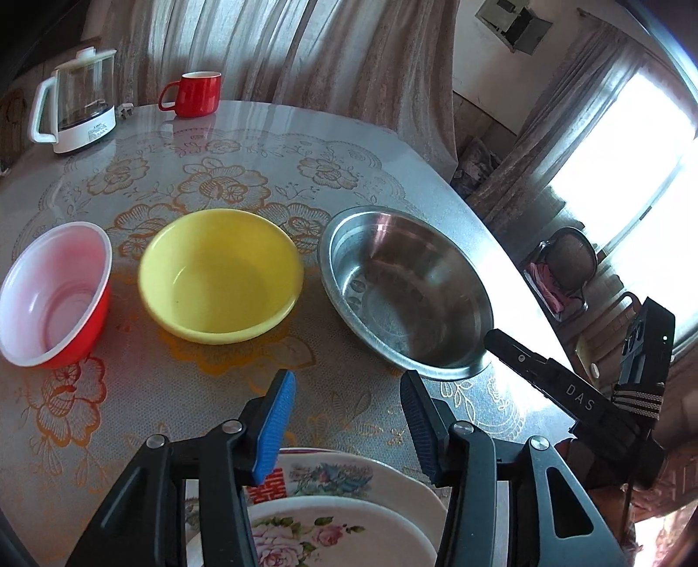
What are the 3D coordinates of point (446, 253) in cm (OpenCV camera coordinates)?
(10.2, -5.2, 25.7)

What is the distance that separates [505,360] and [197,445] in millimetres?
190

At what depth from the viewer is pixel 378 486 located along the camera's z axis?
122 mm

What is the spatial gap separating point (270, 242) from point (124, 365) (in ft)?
0.476

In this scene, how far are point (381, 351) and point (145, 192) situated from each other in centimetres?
30.0

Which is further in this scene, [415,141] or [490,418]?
[415,141]

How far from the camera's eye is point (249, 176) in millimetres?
294

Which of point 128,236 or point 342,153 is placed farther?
point 342,153

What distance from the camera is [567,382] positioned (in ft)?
0.350

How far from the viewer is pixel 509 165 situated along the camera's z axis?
172.7 cm

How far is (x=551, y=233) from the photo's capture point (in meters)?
1.681

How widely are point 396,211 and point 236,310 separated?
0.175 metres

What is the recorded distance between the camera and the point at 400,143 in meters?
0.599

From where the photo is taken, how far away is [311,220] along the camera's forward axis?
0.935 ft

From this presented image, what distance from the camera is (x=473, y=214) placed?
49.2 cm

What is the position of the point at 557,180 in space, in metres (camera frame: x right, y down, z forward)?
(1.735, -1.026, 1.521)

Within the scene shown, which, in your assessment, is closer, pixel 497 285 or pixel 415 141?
pixel 497 285

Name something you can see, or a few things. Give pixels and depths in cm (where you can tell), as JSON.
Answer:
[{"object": "steel bowl", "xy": [405, 292], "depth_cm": 26.6}, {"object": "yellow bowl", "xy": [217, 274], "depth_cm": 19.9}, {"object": "glass kettle", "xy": [73, 100]}, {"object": "red bowl", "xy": [52, 297]}, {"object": "red mug", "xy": [194, 93]}]
